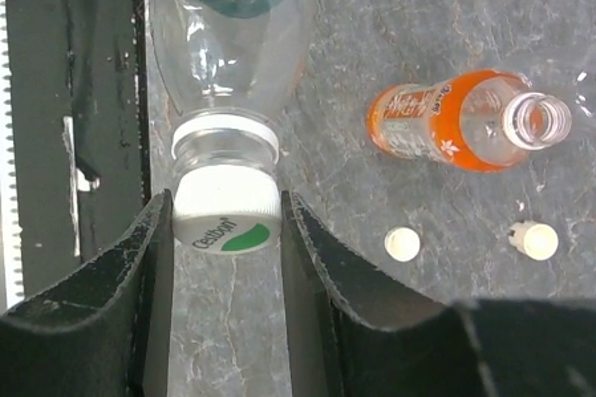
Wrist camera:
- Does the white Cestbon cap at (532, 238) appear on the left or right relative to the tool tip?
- In this image, the white Cestbon cap at (532, 238) sits on the gripper's right.
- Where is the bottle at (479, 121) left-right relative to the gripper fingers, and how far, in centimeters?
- Compared with the fingertips, the bottle at (479, 121) sits off to the side by 14.2 cm right.
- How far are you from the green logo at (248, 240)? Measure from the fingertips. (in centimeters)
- The straight-line distance between the gripper tips and the green logo at (248, 240) is 1.2 cm.
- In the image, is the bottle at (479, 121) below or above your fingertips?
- In the image, the bottle at (479, 121) is above the fingertips.
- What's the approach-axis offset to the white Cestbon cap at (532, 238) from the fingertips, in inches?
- Along where the gripper points, the separation between its tips and the white Cestbon cap at (532, 238) is 5.7 in.
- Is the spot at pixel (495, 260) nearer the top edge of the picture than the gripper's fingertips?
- No.
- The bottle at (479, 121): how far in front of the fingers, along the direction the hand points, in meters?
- The bottle at (479, 121) lies ahead of the gripper tips, along the gripper axis, by 0.114 m.
